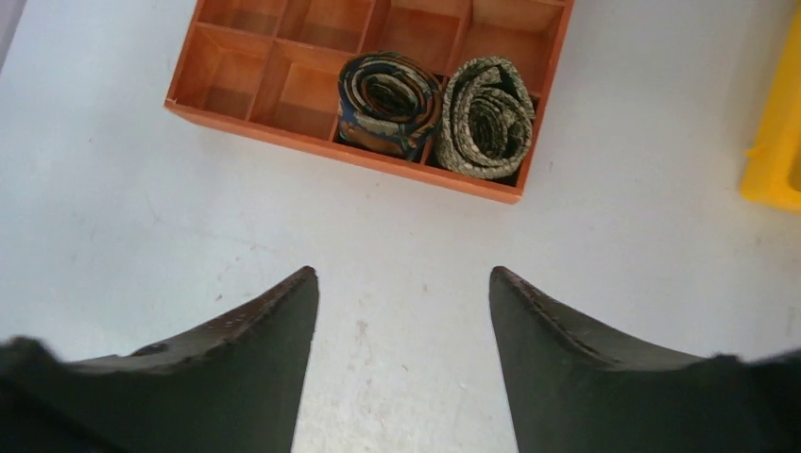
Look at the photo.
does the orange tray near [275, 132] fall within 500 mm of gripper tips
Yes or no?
yes
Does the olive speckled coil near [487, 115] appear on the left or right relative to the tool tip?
right
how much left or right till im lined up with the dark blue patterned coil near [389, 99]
11 mm left
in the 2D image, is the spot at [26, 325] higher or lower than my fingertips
lower
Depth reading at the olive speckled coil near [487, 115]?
346 mm
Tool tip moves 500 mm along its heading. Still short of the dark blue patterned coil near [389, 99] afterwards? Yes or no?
no
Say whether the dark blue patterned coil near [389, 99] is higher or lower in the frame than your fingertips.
higher
